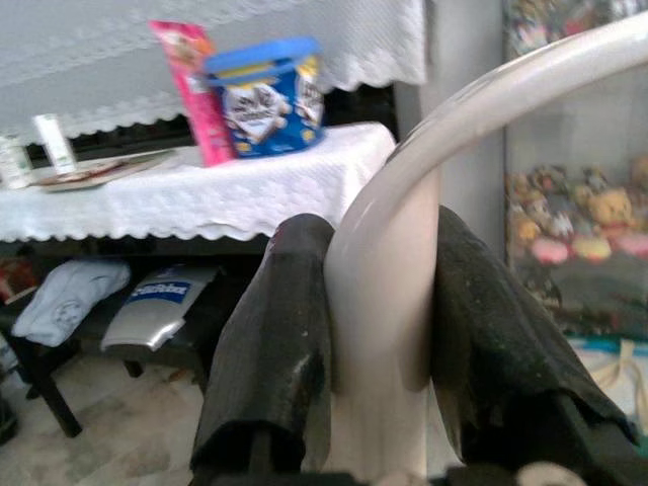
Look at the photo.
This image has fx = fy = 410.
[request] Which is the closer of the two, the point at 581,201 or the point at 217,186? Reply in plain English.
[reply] The point at 217,186 is the nearer one.
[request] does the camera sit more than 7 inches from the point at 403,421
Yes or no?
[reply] No.
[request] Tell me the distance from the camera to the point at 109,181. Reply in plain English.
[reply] That's 30.1 inches.
